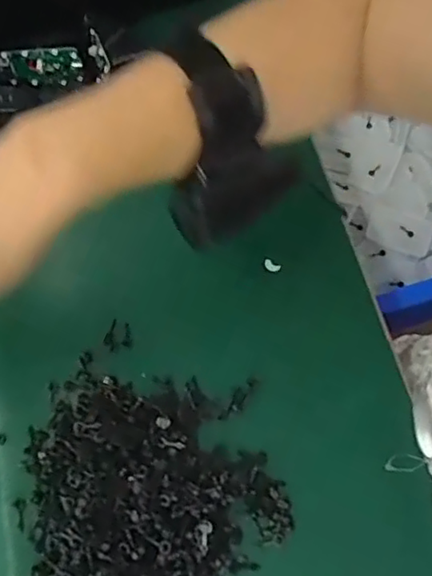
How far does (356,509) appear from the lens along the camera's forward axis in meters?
0.434

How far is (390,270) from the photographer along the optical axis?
697 millimetres

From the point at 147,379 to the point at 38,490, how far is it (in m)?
0.089

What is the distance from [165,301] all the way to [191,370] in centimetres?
5.5

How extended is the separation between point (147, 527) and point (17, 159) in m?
0.207

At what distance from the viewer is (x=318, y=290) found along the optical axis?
1.520ft

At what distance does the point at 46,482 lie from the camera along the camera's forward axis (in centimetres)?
36.6

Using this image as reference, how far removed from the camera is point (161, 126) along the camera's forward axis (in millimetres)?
283

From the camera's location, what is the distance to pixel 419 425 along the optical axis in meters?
0.381

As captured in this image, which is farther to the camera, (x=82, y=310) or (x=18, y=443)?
(x=82, y=310)

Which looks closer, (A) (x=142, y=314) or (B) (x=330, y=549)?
(B) (x=330, y=549)

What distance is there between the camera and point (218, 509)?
36.3 centimetres

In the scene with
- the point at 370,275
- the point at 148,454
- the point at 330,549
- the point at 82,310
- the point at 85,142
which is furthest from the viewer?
the point at 370,275

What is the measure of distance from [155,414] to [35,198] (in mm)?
159

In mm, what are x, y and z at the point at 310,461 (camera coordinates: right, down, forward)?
(65, 119, 449)

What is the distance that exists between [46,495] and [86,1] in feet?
1.109

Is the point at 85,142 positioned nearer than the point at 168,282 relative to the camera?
Yes

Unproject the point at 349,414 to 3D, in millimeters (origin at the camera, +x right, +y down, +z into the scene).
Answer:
(93, 88, 457)

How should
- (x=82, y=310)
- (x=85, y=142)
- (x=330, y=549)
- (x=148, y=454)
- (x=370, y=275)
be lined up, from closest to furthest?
(x=85, y=142) → (x=148, y=454) → (x=330, y=549) → (x=82, y=310) → (x=370, y=275)

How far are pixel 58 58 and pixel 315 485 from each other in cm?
34.7

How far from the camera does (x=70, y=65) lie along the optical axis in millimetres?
442

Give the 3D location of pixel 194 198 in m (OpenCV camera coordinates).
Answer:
(-0.011, -0.045, 0.316)

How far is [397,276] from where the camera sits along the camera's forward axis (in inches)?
27.45
